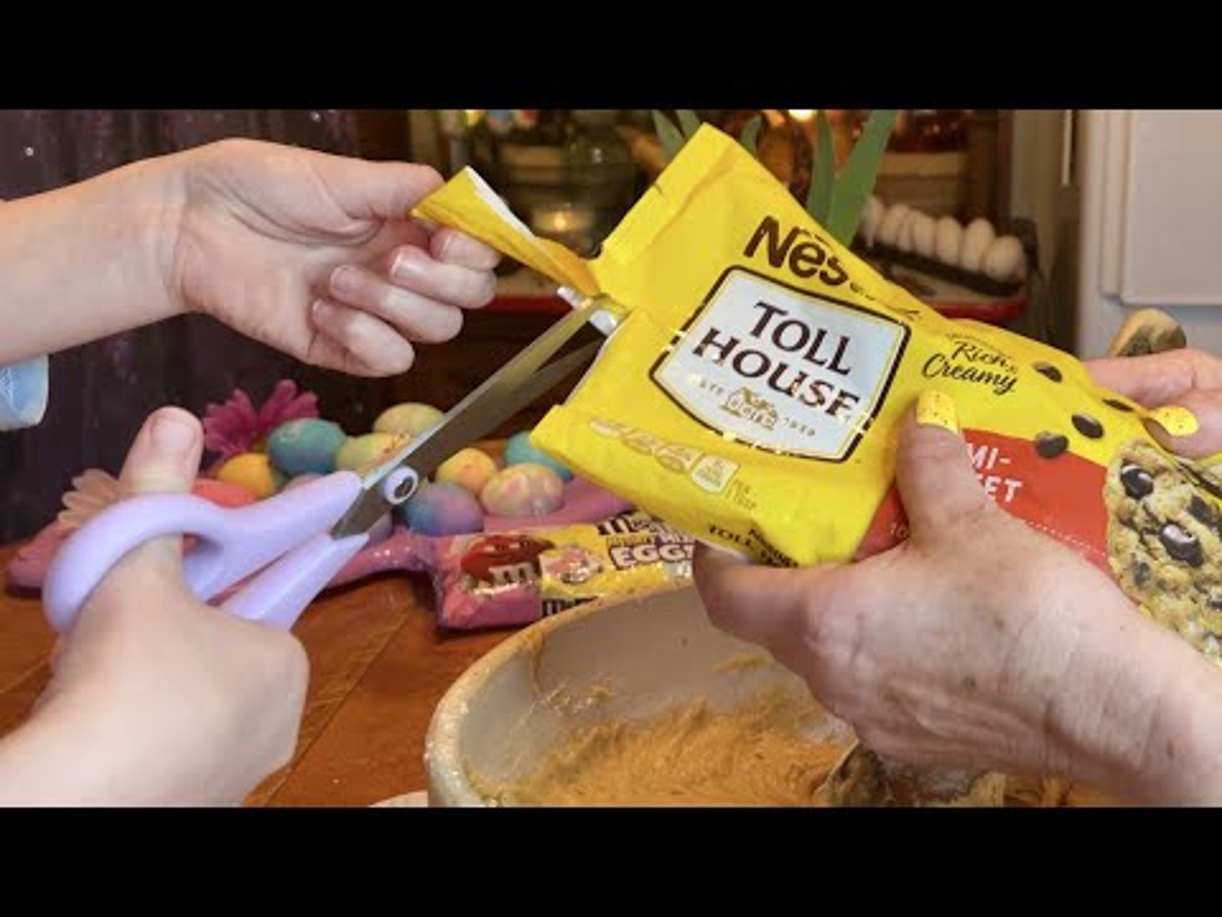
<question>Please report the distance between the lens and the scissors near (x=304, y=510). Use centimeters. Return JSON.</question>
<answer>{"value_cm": 69.1}</answer>
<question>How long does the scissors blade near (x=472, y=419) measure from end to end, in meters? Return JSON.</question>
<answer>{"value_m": 0.121}</answer>
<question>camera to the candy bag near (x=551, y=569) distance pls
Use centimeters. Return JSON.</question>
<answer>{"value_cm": 102.7}</answer>
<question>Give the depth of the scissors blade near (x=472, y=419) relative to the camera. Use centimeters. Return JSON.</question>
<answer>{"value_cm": 75.9}</answer>
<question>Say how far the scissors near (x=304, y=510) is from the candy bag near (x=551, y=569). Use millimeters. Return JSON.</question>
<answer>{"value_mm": 344}</answer>
